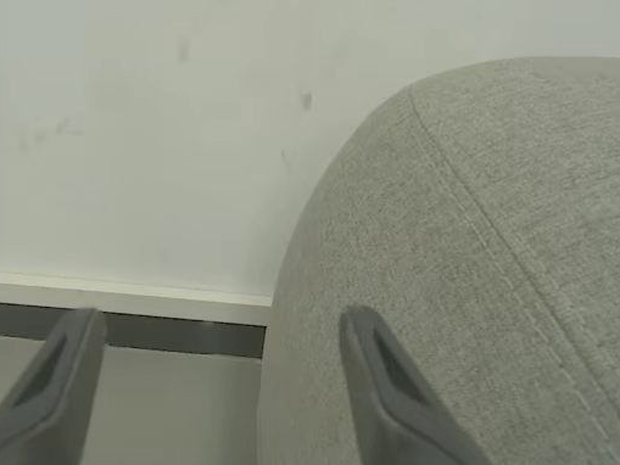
Operator: Check: pixel (4, 444) nearer than 120 mm to camera?
Robot: Yes
Operator: Tell me which of pixel (191, 121) and pixel (492, 220) sits nearer to the lens.
Robot: Pixel (492, 220) sits closer.
Operator: Estimate the distance between the camera and pixel (3, 425). (Unit: millimeters)
Robot: It's 75 mm away.
Operator: What depth would a depth sensor at the camera report for pixel (531, 416)? (Unit: millimeters)
Robot: Its depth is about 114 mm.
Operator: If I'm looking through this camera, how far away is pixel (291, 10)? (Unit: millimeters)
Robot: 388 mm, roughly.
Operator: Along the viewing direction, how far away is pixel (28, 246)? (Unit: millimeters)
Robot: Somewhere near 448 mm.
Operator: Length of the straight line joining pixel (4, 444) and pixel (291, 10)? (Unit: millimeters)
Robot: About 358 mm apart.
